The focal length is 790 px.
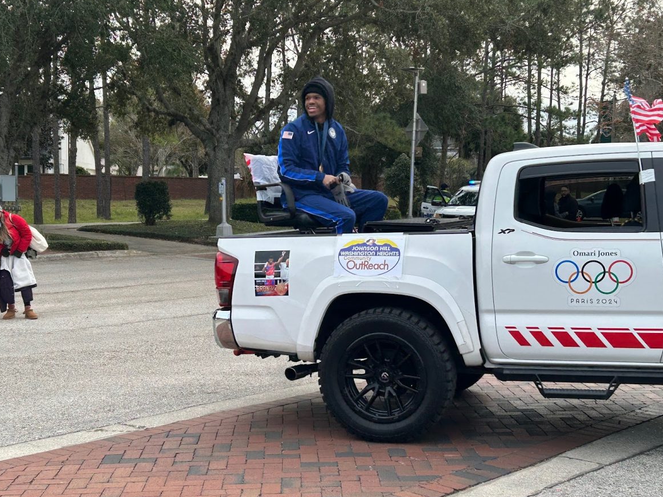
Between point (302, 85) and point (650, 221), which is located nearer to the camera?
point (650, 221)

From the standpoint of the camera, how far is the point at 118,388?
6711 millimetres

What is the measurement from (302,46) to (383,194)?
1886 centimetres

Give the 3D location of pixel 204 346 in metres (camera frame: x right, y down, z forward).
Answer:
(-1.37, 1.06, 8.55)

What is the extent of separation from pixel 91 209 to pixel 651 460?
43.5m

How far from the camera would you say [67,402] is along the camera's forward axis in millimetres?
6247

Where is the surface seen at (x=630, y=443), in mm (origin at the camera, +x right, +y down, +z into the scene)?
(1899, 1242, 5035)

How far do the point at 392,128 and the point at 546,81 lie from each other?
23.0 metres

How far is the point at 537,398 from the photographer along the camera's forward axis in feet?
20.6

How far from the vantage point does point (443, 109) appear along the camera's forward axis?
4142 cm

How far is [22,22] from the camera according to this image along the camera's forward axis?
55.2 feet

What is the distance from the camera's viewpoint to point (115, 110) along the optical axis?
26.3 m

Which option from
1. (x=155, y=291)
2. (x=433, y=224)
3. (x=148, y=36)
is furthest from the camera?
(x=148, y=36)

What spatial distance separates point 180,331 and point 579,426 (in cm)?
531

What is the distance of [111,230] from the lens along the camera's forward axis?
89.3ft

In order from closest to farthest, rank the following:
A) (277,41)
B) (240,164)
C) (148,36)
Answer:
(148,36) < (277,41) < (240,164)

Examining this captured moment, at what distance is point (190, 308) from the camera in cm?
1134

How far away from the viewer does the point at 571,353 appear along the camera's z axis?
4675 mm

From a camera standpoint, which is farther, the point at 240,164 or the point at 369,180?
the point at 240,164

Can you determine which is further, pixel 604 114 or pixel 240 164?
pixel 240 164

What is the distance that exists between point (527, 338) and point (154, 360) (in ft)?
14.2

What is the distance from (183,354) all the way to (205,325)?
172 centimetres

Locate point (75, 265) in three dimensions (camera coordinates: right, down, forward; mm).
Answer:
(-5740, 370, 17793)
